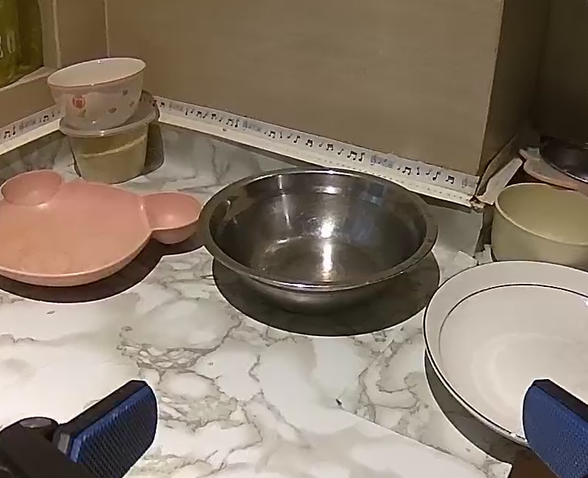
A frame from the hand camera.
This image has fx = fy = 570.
How far does the point at (x=540, y=127) lie from the point of view of this shot?
[A] 18.9 cm
[B] 35.1 cm
[C] 65.3 cm
[D] 121.3 cm
[C] 65.3 cm

Give me the range from the camera to the point at (x=242, y=304).
[A] 44.6 cm
[B] 22.5 cm
[A] 44.6 cm

Which is the more faraway one, the point at (x=93, y=265) or the point at (x=409, y=388)?
[A] the point at (x=409, y=388)
[B] the point at (x=93, y=265)
[B] the point at (x=93, y=265)

how much deeper in the frame is the point at (x=325, y=420) than the point at (x=39, y=456)
[A] 4.1 cm
[B] 26.4 cm
[C] 7.6 cm
[D] 14.1 cm
[B] 26.4 cm

what depth is the point at (x=485, y=212) at
[A] 29.9 cm
[B] 77.5 cm
[C] 48.2 cm
[D] 124.6 cm
[C] 48.2 cm

